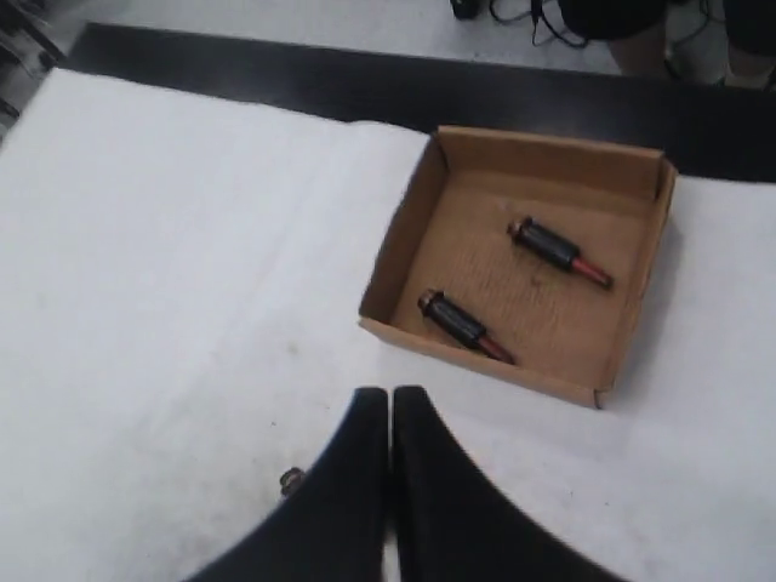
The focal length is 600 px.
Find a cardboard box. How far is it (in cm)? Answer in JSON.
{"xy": [602, 194], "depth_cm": 40.6}
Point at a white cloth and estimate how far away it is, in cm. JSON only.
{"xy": [182, 230], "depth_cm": 52.9}
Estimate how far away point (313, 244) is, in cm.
47.4
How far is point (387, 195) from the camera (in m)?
0.469
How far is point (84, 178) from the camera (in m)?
0.606
